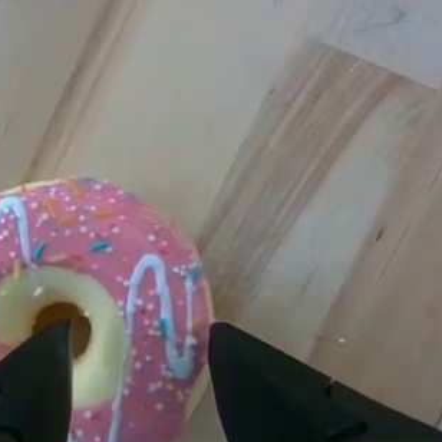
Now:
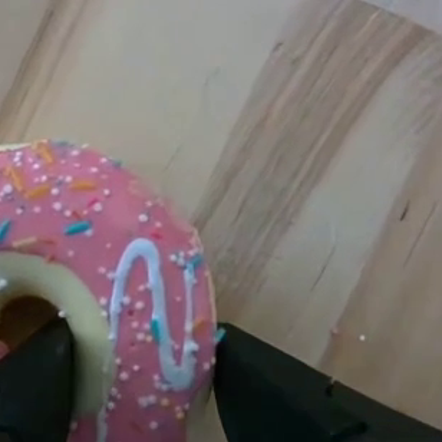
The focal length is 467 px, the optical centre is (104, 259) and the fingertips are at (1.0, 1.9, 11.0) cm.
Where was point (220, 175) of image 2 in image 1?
[221, 202]
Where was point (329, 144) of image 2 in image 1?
[315, 175]
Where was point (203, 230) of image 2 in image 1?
[205, 247]
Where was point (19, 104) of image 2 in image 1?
[55, 141]
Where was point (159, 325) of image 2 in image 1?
[166, 323]
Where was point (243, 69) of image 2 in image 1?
[242, 111]
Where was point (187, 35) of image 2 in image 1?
[195, 83]
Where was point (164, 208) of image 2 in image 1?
[169, 230]
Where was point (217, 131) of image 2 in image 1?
[219, 164]
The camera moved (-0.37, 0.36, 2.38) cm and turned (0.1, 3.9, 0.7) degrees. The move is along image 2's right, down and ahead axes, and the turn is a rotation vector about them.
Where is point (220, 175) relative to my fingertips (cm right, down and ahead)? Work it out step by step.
In image 1: (221, 202)
Lens distortion: small
Corrected for the turn = (221, 202) rotated by (-0.1, -3.9, -0.7) degrees = (187, 202)
Disparity in x = 187 - 220 = -33 px
Pixels from centre = 187 - 104 = 83 px
Depth = (focal length * move right - pixels from centre * move ahead) / disparity = (467 * (-0.37) - 83 * 2.38) / (-33) = (-172.79 - 197.54) / (-33) = -370.33 / (-33) = 11.2 cm
Right of the camera = (x - centre x) * depth / focal length = (220 - 104) * 11.2 / 467 = 2.8 cm
Down from the camera = (y - centre y) * depth / focal length = (175 - 259) * 11.2 / 467 = -2.0 cm
Offset = (right, down, depth) - fingertips = (2.8, -2.0, 11.2) - (1.0, 1.9, 11.0) = (1.8, -3.9, 0.2) cm
Would the fingertips close on that exact spot? no
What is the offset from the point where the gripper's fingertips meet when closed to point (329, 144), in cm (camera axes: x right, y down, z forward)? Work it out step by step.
In image 1: (315, 175)
Lens distortion: small
Corrected for the turn = (315, 175) rotated by (-0.1, -3.9, -0.7) degrees = (277, 176)
Disparity in x = 277 - 329 = -52 px
Pixels from centre = 277 - 104 = 173 px
Depth = (focal length * move right - pixels from centre * move ahead) / disparity = (467 * (-0.37) - 173 * 2.38) / (-52) = (-172.79 - 411.74) / (-52) = -584.53 / (-52) = 11.2 cm
Right of the camera = (x - centre x) * depth / focal length = (329 - 104) * 11.2 / 467 = 5.4 cm
Down from the camera = (y - centre y) * depth / focal length = (144 - 259) * 11.2 / 467 = -2.8 cm
Offset = (right, down, depth) - fingertips = (5.4, -2.8, 11.2) - (1.0, 1.9, 11.0) = (4.4, -4.7, 0.2) cm
Would the fingertips close on that exact spot? no
